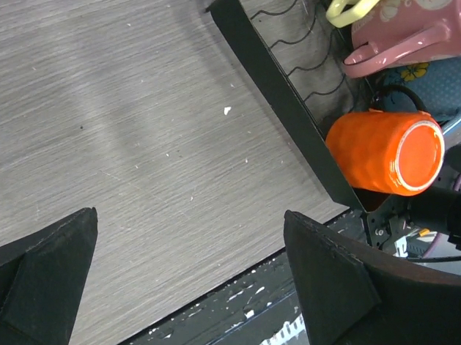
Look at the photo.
If rows were numbered upward starting from the bottom edge, which of the blue mug or the orange cup would be in a lower-numbered row?
the orange cup
If the orange cup were pushed directly toward the centre of the photo, which way would it move in the image, right or left?
left
Which side edge of the image, right or left, would the blue mug reach first if pushed sideways along the shortest route out?
right
If the arm must grab whichever item is horizontally nearer the left edge of the image, which does it take, the orange cup or the blue mug?
the orange cup
A scan reads the image's pixels row by row starting from the bottom. Which does it reach first, the blue mug or the orange cup?
the orange cup
